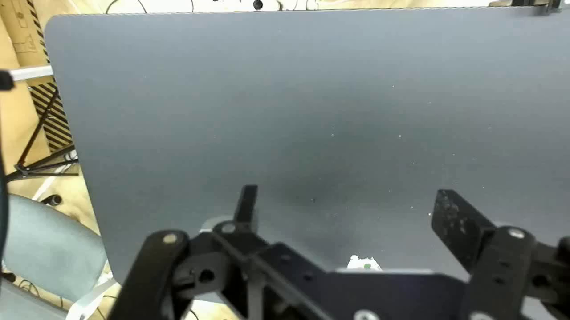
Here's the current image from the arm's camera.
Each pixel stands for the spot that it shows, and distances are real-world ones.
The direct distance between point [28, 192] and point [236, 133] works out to 74.1 in.
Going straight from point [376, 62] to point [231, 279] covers 19.9 in.
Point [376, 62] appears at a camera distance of 21.5 in.
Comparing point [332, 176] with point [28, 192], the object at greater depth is point [28, 192].
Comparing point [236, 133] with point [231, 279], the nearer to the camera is point [231, 279].
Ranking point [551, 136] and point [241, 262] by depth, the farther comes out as point [551, 136].
